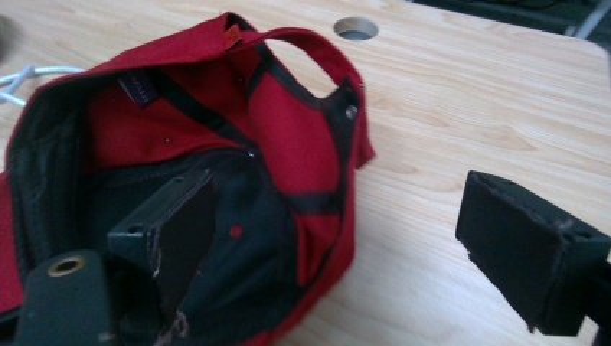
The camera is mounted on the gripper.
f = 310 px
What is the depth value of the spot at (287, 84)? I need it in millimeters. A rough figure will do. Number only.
191

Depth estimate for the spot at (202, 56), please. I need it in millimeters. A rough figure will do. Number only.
166

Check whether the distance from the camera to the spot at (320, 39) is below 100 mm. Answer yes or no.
No.

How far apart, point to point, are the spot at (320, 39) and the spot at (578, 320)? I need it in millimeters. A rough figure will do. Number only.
163

